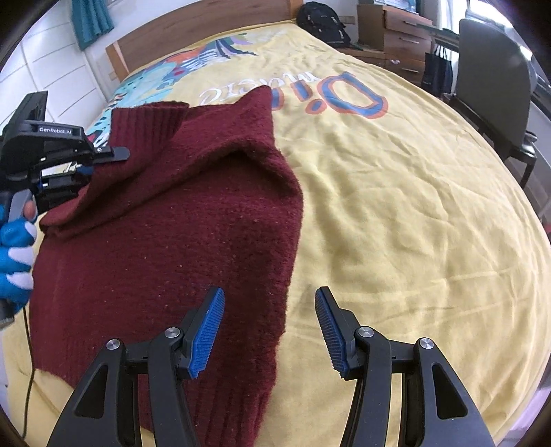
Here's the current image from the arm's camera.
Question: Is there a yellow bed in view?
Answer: Yes

